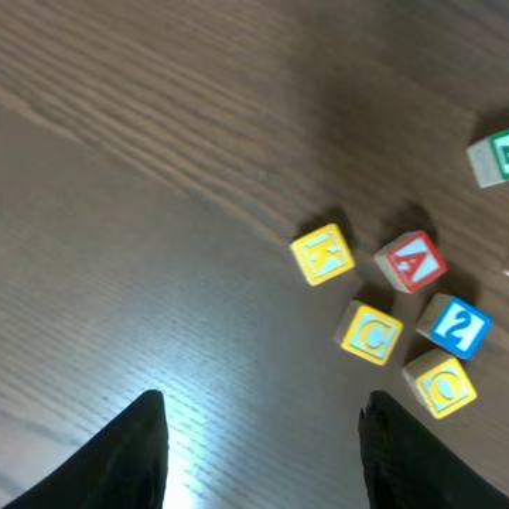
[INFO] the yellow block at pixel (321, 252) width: 0.031 m.
